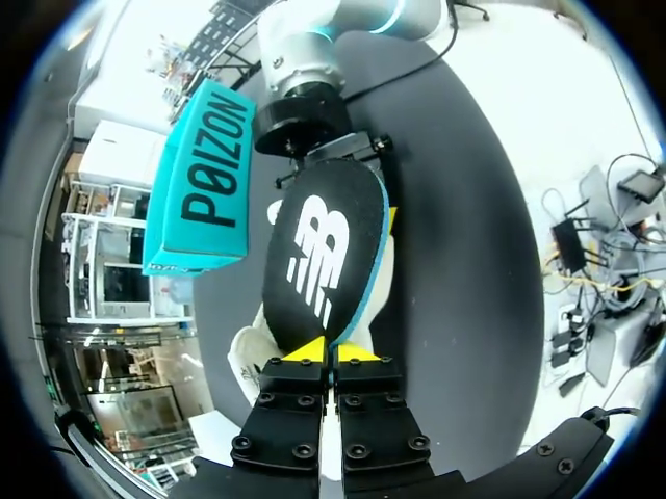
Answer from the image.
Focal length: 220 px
Input: Can you tell me whether the point at (199, 98) or the point at (177, 99) is closer to the camera?
Output: The point at (199, 98)
Input: I'd like the distance from the camera to the point at (275, 165). Give it in feet.
Output: Approx. 1.1ft
Input: Camera distance of the point at (176, 349), in feet?
Output: Approx. 9.4ft
Input: Less than 4ft from the camera: is that where the point at (170, 300) is? Reply YES or NO.
Output: NO
